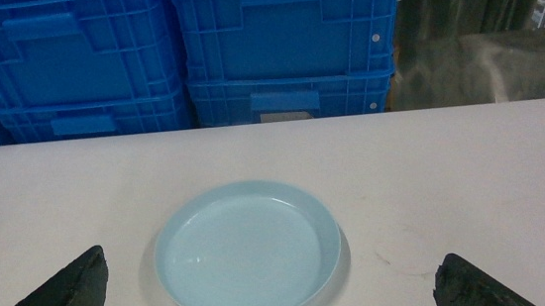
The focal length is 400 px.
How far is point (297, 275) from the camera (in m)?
0.37
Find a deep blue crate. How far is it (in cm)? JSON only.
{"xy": [310, 17], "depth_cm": 53.9}
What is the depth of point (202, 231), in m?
0.43
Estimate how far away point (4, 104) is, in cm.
62.6
